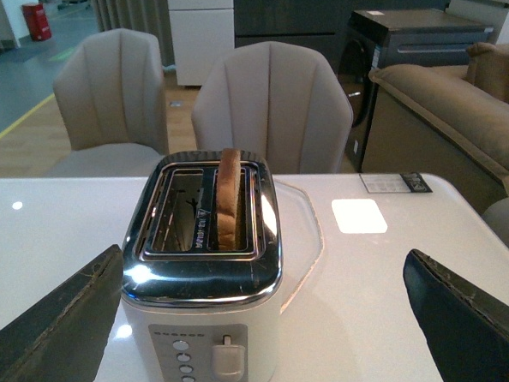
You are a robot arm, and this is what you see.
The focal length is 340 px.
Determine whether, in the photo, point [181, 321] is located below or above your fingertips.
Below.
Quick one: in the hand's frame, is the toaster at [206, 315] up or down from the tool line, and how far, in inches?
6.3 inches down.
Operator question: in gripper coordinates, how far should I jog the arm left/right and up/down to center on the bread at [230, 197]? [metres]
0.013 metres left, 0.108 metres down.
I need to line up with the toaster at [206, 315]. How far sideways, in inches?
1.2 inches left.
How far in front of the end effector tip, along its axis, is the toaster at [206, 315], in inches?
4.2 inches.
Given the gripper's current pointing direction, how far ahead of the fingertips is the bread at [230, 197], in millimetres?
204 millimetres.
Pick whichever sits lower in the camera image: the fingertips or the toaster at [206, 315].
The toaster at [206, 315].
